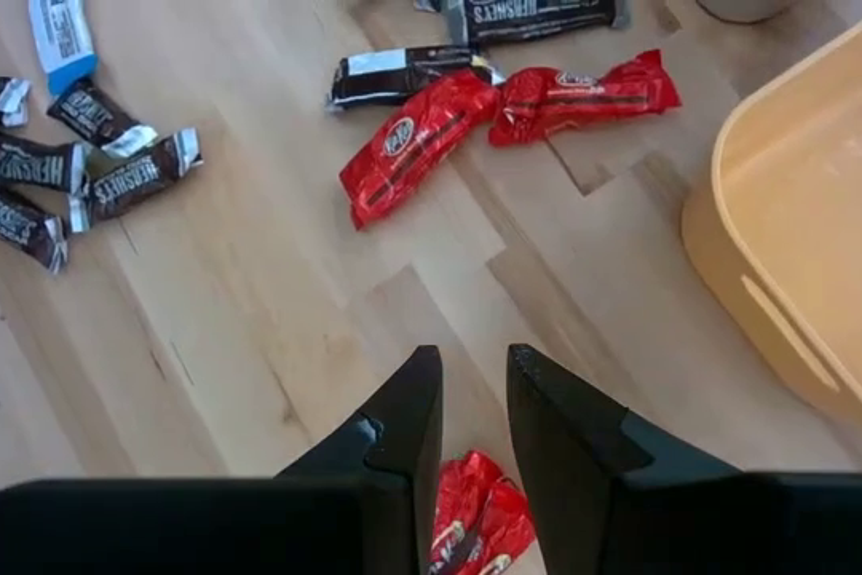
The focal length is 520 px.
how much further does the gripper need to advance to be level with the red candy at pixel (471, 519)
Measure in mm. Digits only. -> 81
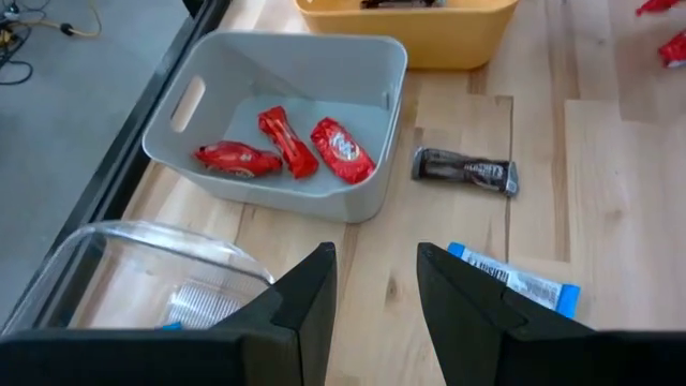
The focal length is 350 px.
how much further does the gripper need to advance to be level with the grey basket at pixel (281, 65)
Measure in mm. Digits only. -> 258
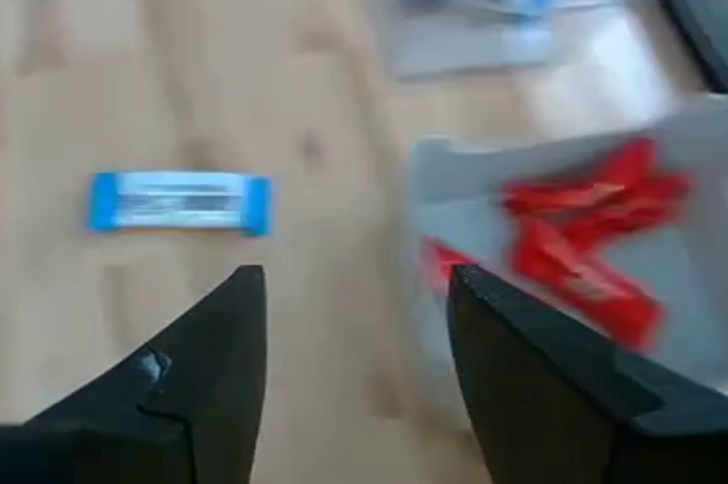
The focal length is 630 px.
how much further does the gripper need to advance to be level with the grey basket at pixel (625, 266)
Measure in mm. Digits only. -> 225
